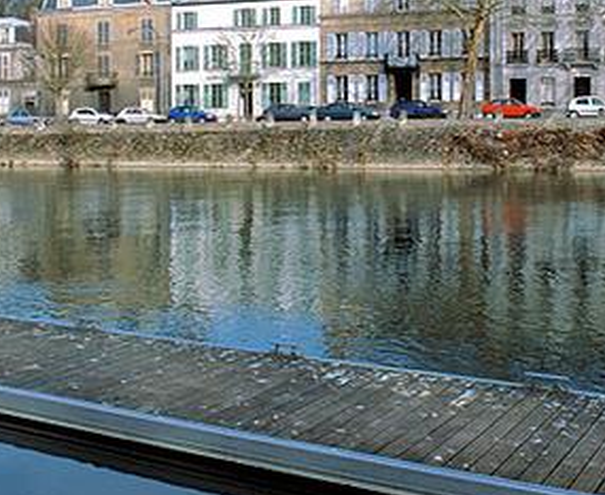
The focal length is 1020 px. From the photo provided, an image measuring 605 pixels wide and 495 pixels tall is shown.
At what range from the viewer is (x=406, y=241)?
23.9 metres

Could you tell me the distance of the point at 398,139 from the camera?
5118 centimetres

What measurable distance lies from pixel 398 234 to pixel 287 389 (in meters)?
15.7

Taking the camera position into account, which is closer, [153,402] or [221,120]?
[153,402]

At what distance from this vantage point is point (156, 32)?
247ft

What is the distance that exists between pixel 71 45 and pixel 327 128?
28948mm

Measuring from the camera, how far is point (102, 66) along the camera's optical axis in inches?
3009

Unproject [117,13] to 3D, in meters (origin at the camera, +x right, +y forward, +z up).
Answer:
(-14.08, 76.03, 17.79)

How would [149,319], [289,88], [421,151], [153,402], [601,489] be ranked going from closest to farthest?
1. [601,489]
2. [153,402]
3. [149,319]
4. [421,151]
5. [289,88]

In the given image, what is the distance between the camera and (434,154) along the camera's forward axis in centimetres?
4966

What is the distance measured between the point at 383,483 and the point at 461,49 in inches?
2431

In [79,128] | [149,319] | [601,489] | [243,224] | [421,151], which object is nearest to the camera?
[601,489]

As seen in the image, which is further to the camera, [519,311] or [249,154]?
[249,154]

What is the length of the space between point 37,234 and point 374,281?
10.8m

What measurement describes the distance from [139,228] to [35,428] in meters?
17.6

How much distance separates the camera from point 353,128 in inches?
2062

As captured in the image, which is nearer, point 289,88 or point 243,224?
point 243,224

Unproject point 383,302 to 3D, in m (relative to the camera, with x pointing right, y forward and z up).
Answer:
(1.25, 16.14, -0.85)

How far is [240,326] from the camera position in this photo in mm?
14450

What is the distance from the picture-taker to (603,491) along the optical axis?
7.27 meters

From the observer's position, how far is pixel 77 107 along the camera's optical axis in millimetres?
77927

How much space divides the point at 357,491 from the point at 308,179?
125ft

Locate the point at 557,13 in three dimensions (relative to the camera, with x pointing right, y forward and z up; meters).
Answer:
(16.16, 64.51, 14.85)
